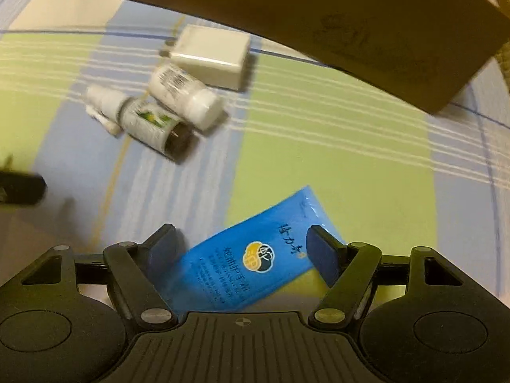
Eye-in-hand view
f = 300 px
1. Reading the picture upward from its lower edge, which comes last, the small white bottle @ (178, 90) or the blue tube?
the small white bottle
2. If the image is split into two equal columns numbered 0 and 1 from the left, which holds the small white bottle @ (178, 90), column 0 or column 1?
column 0
